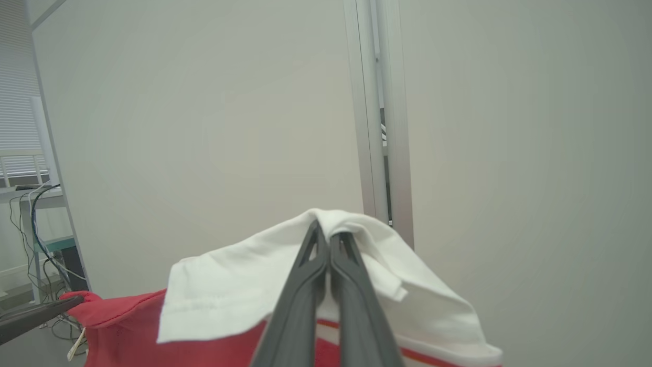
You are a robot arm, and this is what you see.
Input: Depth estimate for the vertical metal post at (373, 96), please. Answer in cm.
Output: ~38.2 cm.
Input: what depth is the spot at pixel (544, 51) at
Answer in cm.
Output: ~29.2 cm.
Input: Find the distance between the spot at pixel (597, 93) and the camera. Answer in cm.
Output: ~27.1 cm.
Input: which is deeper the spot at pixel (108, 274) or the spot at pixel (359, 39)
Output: The spot at pixel (108, 274).
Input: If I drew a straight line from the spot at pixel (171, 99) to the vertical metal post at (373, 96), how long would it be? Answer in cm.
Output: ~45.3 cm.
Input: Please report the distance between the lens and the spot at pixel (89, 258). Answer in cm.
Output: ~79.0 cm.
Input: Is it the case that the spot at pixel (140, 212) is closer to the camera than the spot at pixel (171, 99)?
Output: Nope.
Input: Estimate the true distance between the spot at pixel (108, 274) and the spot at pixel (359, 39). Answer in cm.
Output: ~97.3 cm.
